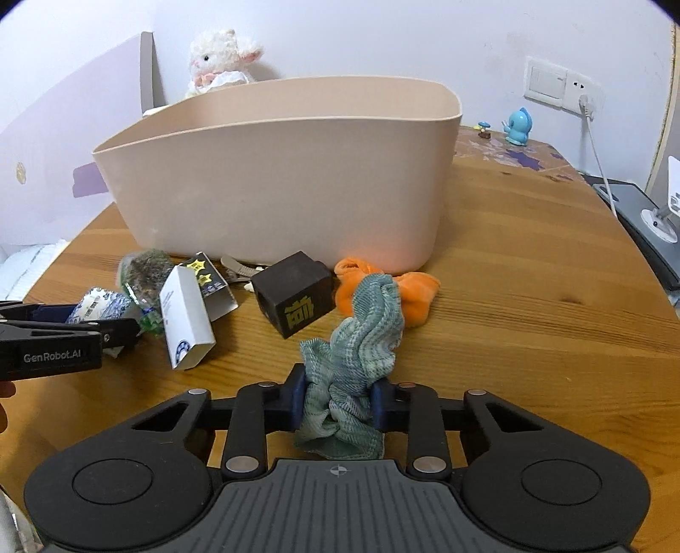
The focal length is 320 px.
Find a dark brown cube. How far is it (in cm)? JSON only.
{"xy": [295, 293], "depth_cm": 17.9}
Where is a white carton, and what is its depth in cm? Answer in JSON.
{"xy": [184, 319], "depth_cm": 16.4}
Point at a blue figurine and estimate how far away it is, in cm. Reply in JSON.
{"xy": [518, 126], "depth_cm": 43.9}
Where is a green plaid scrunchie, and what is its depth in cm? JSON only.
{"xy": [357, 353], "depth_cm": 11.4}
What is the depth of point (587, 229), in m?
0.275
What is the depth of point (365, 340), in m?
0.115
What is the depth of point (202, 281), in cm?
20.1
